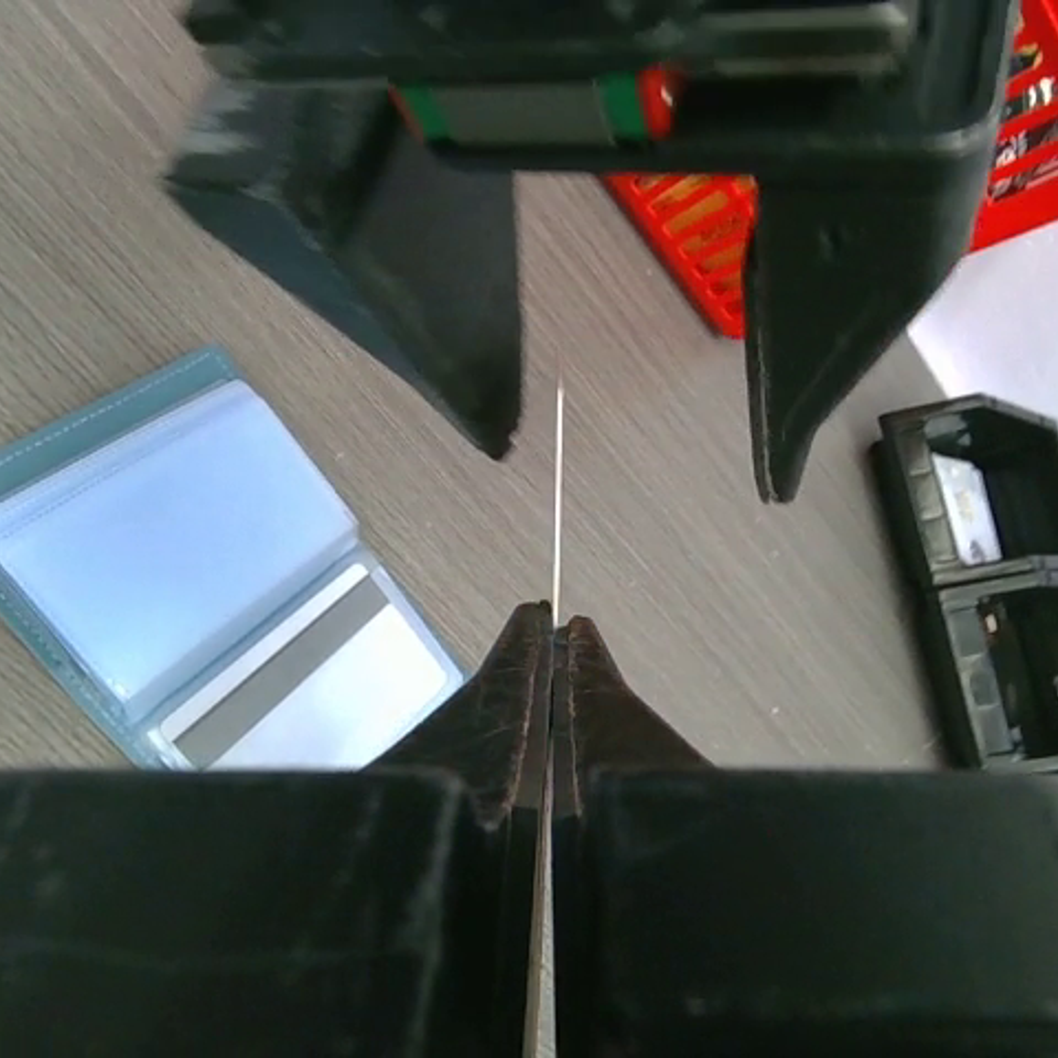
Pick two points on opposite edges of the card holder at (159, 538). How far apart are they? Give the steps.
Actual size ≈ 9.9 cm
Edges: (67, 687), (326, 481)
Size in pixels = √((326 - 67)² + (687 - 481)²) = 331 px
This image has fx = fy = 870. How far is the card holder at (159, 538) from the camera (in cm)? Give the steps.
Depth = focal length · actual size / size in pixels = 870 · 9.9 / 331 = 26.0 cm
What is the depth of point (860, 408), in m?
0.613
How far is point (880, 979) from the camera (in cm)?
3.0
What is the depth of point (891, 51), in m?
0.077
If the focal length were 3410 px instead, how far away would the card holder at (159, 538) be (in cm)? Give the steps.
Depth = focal length · actual size / size in pixels = 3410 · 9.9 / 331 = 102.0 cm
